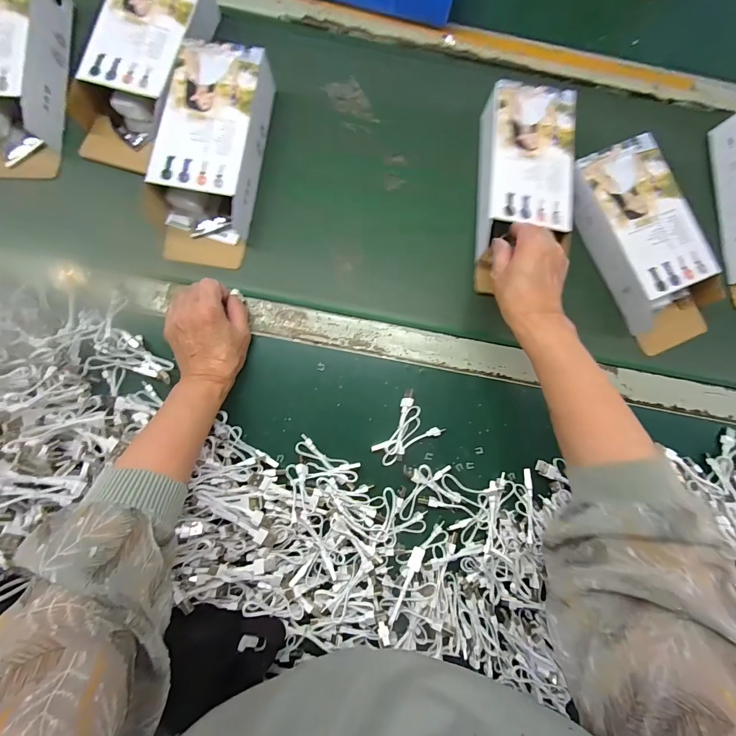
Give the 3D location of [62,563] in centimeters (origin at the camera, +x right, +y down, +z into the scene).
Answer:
(-18.1, 11.6, 20.5)

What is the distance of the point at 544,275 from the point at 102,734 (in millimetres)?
429

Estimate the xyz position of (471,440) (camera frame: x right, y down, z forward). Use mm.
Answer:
(122, 86, 407)

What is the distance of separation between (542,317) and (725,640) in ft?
0.79

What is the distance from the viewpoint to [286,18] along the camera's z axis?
18.56 inches

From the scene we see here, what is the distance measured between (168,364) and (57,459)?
12.8 centimetres

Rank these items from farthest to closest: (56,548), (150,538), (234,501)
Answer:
1. (234,501)
2. (150,538)
3. (56,548)

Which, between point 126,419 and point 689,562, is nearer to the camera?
point 689,562

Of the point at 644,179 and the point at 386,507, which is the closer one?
the point at 386,507

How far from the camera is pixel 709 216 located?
0.48 metres

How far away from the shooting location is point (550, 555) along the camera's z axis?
309mm

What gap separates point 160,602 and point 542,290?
403 millimetres

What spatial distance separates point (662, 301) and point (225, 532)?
556 mm

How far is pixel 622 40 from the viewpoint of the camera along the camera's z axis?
57.3cm

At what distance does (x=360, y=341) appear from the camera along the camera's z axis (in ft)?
1.38

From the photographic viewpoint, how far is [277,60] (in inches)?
17.60

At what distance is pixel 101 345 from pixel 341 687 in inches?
15.63

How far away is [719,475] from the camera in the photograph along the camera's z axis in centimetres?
40.4

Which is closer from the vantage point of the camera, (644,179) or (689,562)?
(689,562)

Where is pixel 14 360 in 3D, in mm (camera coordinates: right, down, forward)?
(-340, -7, 333)

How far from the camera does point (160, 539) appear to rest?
25.4 centimetres

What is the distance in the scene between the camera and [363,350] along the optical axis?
41.8 centimetres

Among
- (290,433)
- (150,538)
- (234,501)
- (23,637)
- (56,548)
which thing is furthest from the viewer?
(290,433)
